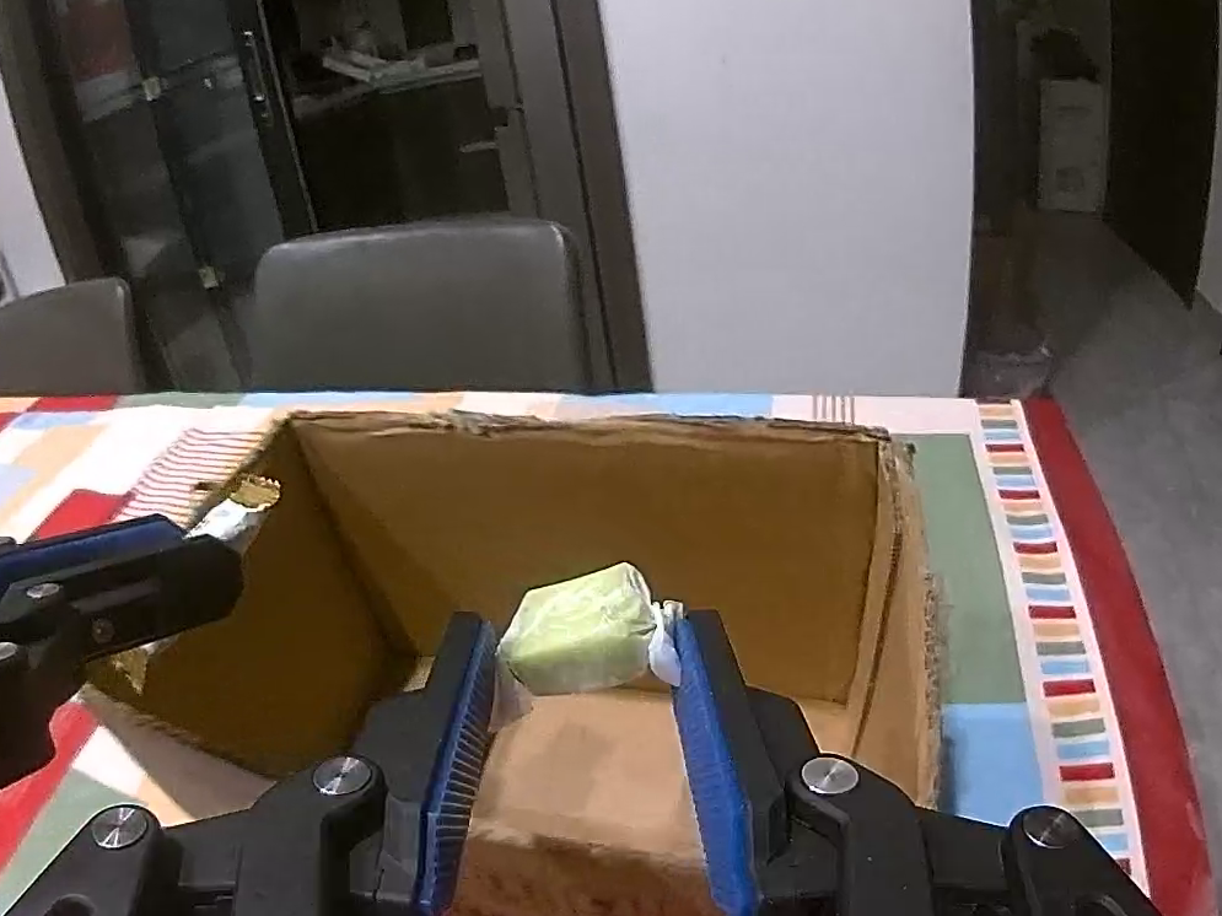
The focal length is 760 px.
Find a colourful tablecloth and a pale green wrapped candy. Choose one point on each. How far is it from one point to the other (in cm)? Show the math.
Colourful tablecloth: pixel (1000, 565), depth ≈ 36.1 cm
Pale green wrapped candy: pixel (581, 641), depth ≈ 11.8 cm
Gap across the image ≈ 23.0 cm
Depth gap = 36.1 − 11.8 = 24.3 cm
Straight-line distance = √(gap across the image² + depth gap²) = √(23.0² + 24.3²) = 33.5 cm
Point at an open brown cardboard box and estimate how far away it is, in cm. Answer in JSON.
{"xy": [571, 437], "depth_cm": 25.9}
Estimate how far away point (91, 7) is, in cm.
136.9
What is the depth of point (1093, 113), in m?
2.46
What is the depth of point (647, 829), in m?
0.27
